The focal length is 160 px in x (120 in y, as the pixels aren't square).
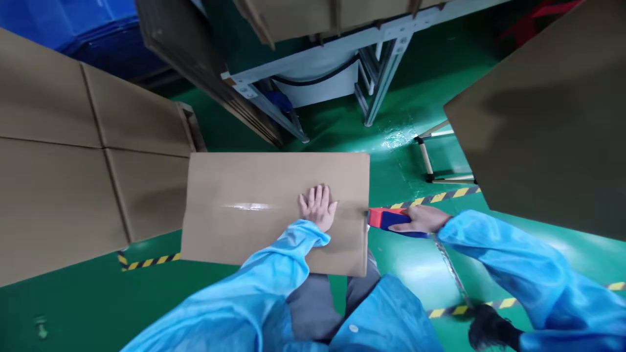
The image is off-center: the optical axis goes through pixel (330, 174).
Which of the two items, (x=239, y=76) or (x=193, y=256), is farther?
(x=193, y=256)

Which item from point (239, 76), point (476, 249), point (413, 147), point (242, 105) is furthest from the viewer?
point (413, 147)

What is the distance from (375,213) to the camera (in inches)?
15.94

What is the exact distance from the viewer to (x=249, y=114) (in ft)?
2.054

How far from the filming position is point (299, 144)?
114.3 cm

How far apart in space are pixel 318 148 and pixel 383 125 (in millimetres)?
504

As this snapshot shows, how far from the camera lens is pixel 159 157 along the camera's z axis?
4.426 feet

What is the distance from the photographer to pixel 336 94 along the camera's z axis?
95.0 centimetres

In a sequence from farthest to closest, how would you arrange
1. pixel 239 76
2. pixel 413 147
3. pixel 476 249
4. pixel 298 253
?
pixel 413 147, pixel 239 76, pixel 298 253, pixel 476 249

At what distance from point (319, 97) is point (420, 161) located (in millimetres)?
837

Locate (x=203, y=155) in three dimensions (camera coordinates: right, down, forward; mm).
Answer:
(-427, -84, 526)

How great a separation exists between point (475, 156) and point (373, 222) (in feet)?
1.592

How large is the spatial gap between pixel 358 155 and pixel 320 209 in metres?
0.229

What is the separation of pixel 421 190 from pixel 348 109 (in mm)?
889

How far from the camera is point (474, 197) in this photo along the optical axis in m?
1.004

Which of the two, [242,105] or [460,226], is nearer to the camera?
[460,226]

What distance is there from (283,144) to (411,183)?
3.370ft

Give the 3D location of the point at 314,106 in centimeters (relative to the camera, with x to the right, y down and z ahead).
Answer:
(-10.3, -61.2, 105.4)

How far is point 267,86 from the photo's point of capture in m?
0.683

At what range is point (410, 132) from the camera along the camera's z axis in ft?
3.514

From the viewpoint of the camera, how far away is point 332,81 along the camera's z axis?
0.887m

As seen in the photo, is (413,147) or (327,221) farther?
(413,147)

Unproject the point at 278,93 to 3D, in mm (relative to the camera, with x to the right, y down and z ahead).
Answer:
(-251, -524, 761)
